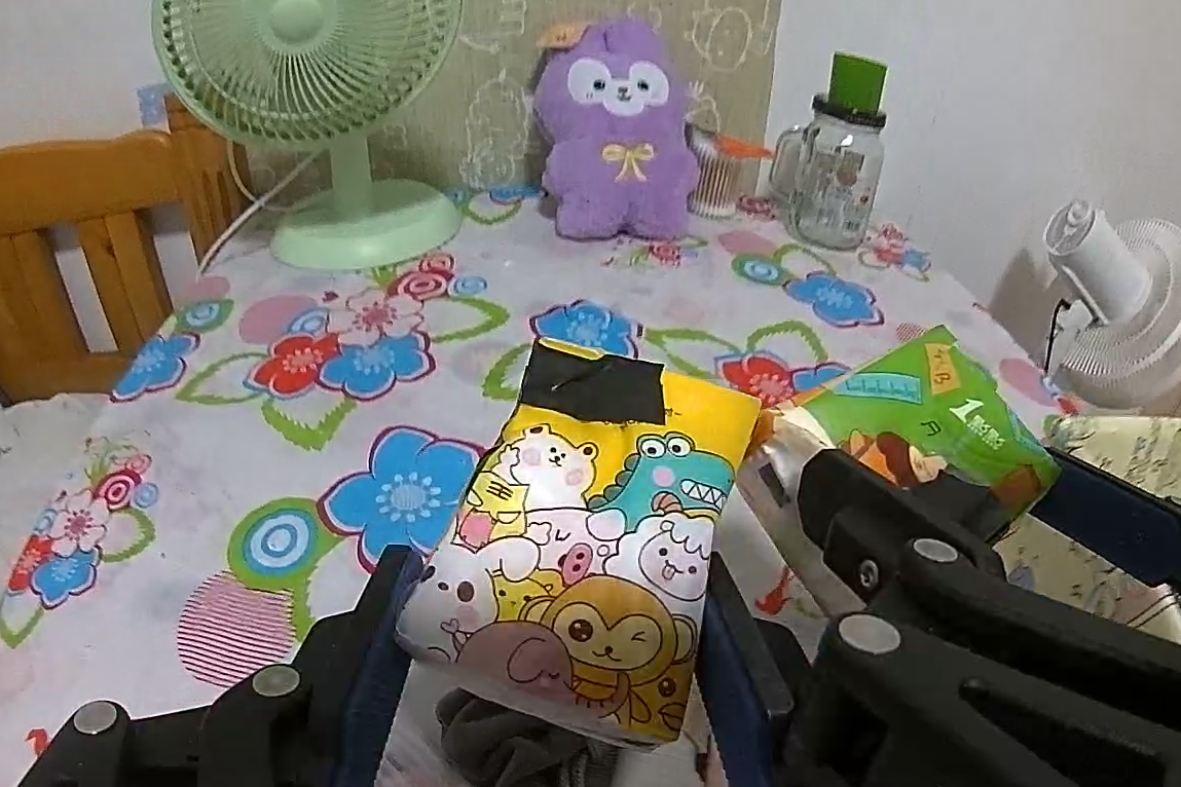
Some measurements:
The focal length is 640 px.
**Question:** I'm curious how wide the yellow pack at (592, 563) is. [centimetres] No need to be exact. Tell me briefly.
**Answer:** Measured across, the yellow pack at (592, 563) comes to 5 cm.

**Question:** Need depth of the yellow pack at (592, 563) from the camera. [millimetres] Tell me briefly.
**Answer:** Looking through the camera, the yellow pack at (592, 563) is about 104 mm away.

